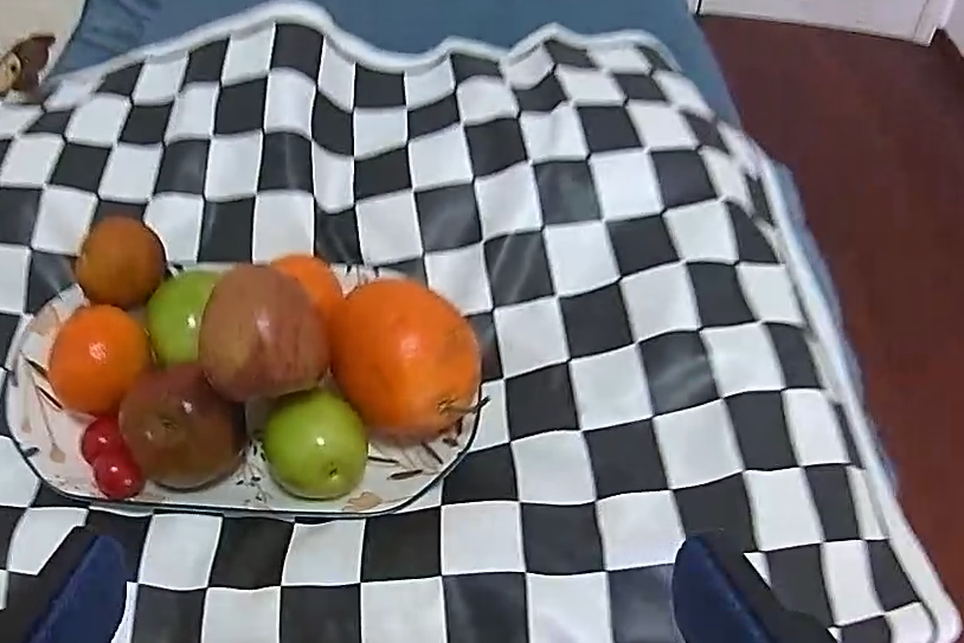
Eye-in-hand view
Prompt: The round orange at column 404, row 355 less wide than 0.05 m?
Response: no

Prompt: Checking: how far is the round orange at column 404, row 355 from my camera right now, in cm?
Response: 36.3 cm

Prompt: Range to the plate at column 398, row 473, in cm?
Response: 38.6 cm

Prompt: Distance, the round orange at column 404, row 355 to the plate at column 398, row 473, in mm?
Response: 69 mm

